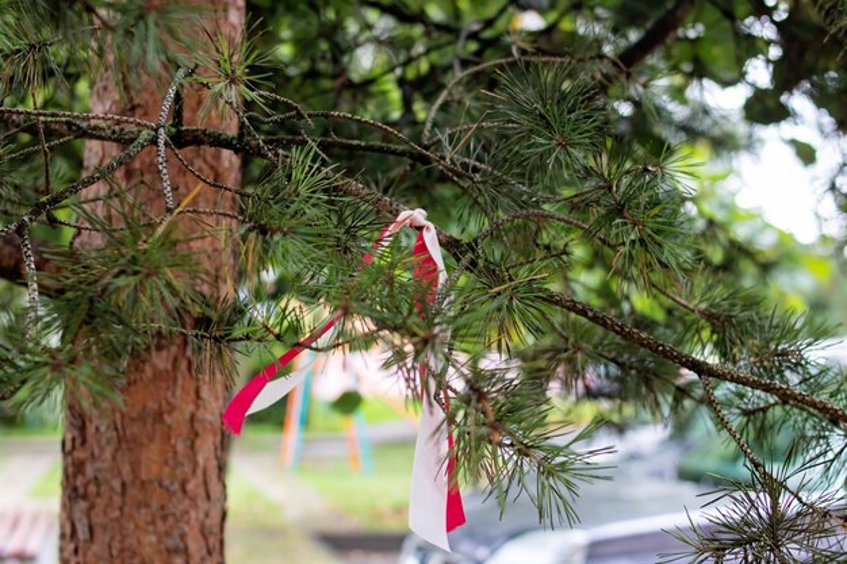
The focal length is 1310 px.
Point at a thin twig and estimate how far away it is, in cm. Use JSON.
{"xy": [161, 138], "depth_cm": 116.8}
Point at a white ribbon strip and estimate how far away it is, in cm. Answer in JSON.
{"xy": [429, 415], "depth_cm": 116.8}
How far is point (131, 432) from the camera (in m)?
1.579
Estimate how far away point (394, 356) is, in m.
1.076
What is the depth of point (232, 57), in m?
1.206
